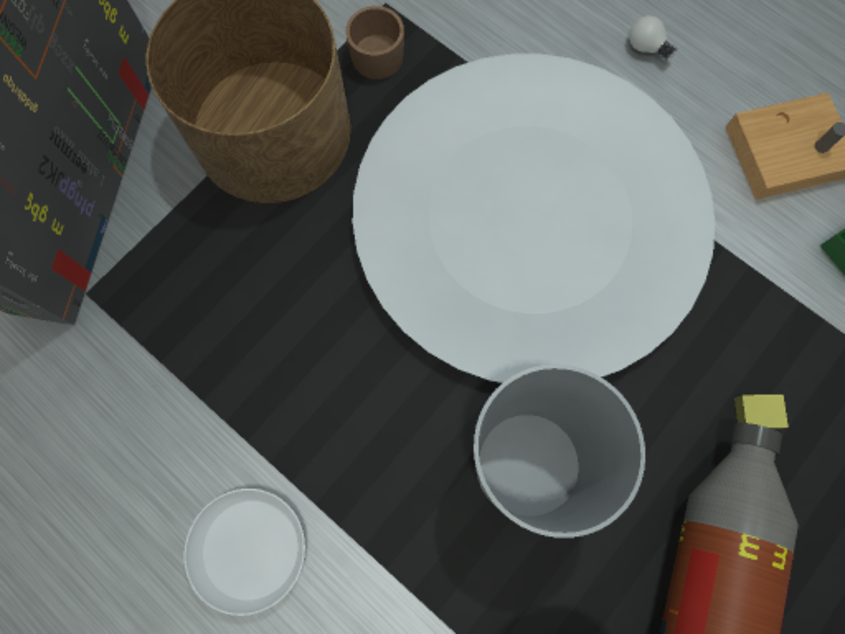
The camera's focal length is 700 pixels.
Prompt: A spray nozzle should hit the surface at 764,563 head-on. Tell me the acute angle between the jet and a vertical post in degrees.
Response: 11 deg.

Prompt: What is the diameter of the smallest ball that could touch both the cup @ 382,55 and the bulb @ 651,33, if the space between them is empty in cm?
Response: 18.4 cm.

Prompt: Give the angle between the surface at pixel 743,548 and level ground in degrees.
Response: 14 deg.

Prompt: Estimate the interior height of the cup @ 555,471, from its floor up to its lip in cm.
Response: 11.6 cm.

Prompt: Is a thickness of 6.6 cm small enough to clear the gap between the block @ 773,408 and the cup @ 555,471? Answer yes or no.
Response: Yes.

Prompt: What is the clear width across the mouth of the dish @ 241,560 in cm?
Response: 7.6 cm.

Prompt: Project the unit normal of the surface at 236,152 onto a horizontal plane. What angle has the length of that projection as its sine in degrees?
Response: 90 deg.

